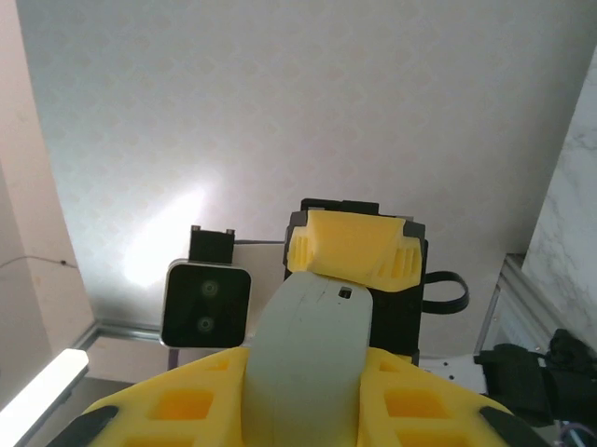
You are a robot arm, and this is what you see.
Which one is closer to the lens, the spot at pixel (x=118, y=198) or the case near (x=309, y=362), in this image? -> the case near (x=309, y=362)
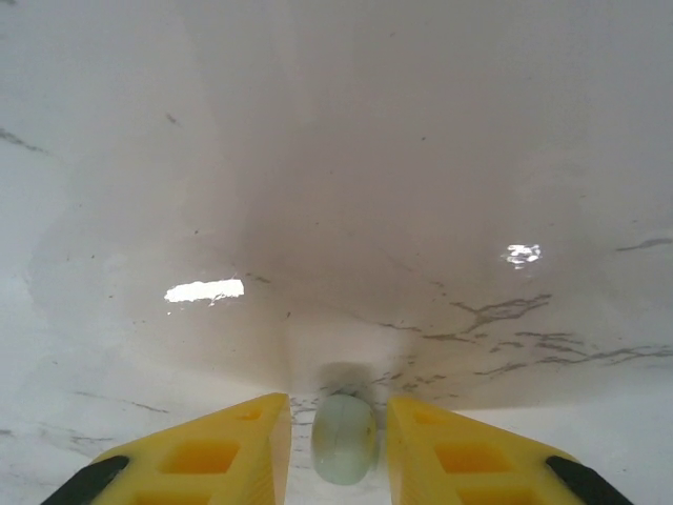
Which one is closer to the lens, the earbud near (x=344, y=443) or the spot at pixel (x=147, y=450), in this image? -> the spot at pixel (x=147, y=450)
